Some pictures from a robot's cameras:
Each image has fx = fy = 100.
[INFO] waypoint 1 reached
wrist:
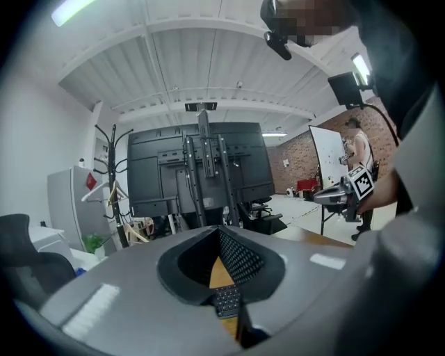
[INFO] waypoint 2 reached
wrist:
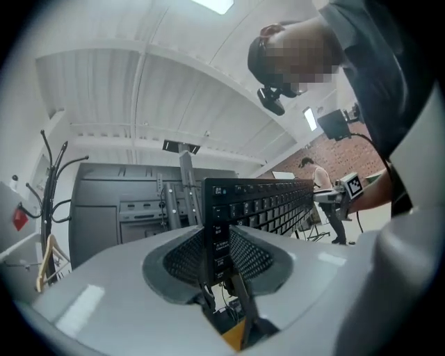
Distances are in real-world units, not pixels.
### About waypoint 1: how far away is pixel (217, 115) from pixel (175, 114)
1.01m

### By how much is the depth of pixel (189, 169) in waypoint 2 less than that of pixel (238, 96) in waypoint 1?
1.27m

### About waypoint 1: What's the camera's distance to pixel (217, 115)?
2.43m

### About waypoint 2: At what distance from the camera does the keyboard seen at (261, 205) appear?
0.13m

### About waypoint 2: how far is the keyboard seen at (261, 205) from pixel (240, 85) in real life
1.54m

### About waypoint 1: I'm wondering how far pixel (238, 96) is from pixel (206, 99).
0.68m

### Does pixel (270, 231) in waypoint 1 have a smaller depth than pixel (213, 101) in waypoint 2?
Yep

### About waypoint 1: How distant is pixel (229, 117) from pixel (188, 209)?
2.64m

